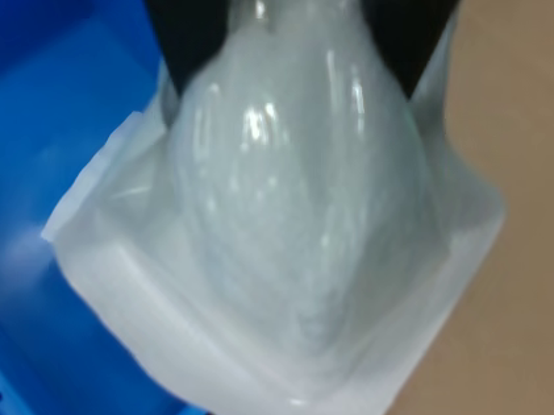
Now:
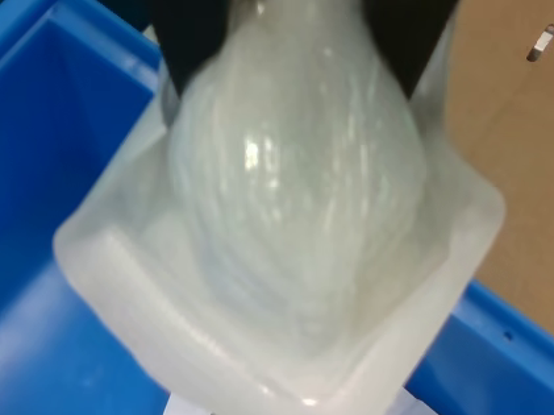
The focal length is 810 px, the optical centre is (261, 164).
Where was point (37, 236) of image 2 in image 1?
[25, 39]
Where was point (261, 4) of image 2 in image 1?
moved
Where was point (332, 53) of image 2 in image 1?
moved
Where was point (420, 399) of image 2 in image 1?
hidden
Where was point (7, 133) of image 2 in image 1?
out of view
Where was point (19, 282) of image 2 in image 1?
[3, 71]
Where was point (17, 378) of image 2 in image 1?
out of view
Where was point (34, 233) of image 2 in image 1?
[23, 36]
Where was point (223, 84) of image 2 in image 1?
moved
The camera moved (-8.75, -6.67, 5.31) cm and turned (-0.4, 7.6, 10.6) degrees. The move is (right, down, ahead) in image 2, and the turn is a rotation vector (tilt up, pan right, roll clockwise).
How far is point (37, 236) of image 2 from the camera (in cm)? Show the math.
In image 1: (25, 39)
Lens distortion: small
Without the rotation = (25, 39) rotated by (0.4, -7.6, -10.6) degrees = (-118, 85)
Parallax in x = -118 − 37 = -155 px
Pixels from centre = -118 − 261 = -379 px
Depth = (focal length × move right − pixels from centre × move ahead) / parallax = (810 × (-8.75) − (-379) × 5.31) / (-155) = (-7087.5 − (-2012.49)) / (-155) = -5075.01 / (-155) = 32.7 cm
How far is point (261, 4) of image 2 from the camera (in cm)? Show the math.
In image 1: it moved, so can't triangulate
Depth by eye ≈ 10.5 cm
